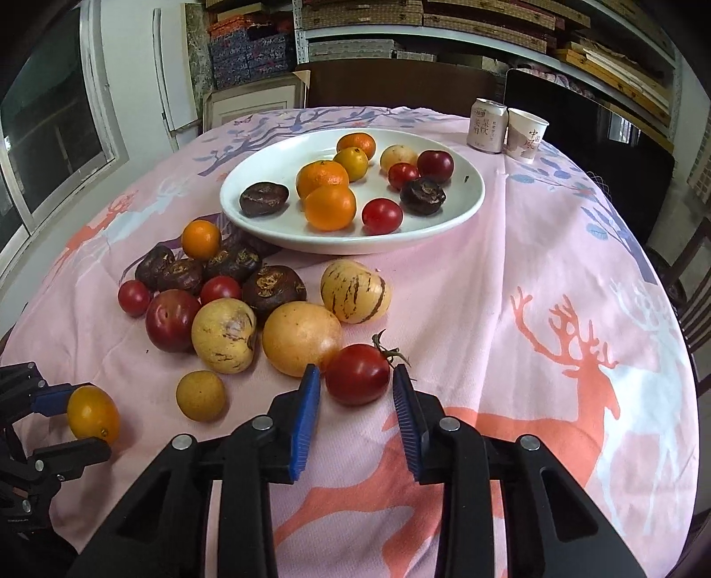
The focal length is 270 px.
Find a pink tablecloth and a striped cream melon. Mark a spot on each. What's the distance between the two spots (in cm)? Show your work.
Pink tablecloth: pixel (511, 285), depth ≈ 17.7 cm
Striped cream melon: pixel (356, 291), depth ≈ 14.2 cm
Difference in the image plane ≈ 11.3 cm
Depth difference = 17.7 - 14.2 = 3.5 cm
Distance = √(difference in the image plane² + depth difference²) = √(11.3² + 3.5²) = 11.8 cm
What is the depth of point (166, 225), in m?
0.257
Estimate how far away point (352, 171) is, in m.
0.251
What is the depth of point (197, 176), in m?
0.335
